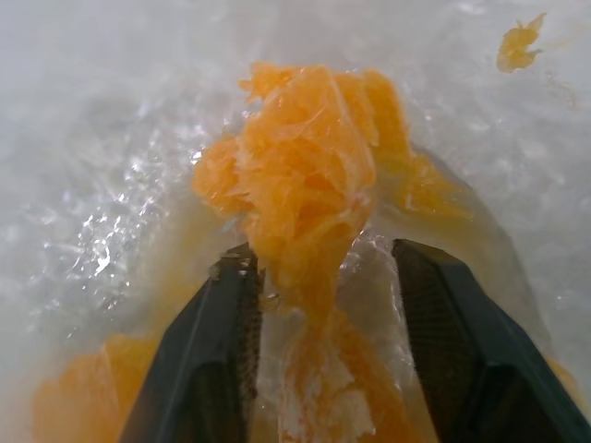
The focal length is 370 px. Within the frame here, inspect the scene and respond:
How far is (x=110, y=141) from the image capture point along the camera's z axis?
0.123 m

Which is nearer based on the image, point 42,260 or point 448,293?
point 448,293

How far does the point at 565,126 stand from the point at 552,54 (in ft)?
0.090

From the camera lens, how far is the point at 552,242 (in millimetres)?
109

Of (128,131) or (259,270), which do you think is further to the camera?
(128,131)

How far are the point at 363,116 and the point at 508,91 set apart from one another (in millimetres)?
66

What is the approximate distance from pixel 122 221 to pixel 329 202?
7.2 centimetres

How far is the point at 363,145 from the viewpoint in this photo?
0.088 metres

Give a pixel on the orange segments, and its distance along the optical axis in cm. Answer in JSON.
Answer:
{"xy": [305, 185], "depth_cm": 8.0}

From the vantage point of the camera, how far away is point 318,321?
0.287 feet

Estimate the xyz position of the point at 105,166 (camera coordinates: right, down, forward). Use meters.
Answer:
(-0.063, -0.019, 0.120)

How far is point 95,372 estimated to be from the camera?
0.308ft

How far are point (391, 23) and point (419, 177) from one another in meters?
0.062

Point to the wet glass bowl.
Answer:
(102, 212)

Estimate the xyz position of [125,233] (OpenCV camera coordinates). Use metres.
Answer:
(-0.053, 0.003, 0.115)

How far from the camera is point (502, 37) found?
0.127 metres

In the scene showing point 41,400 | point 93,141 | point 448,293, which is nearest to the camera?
point 448,293

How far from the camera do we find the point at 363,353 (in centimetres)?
9.2

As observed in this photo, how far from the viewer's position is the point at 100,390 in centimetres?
8.8
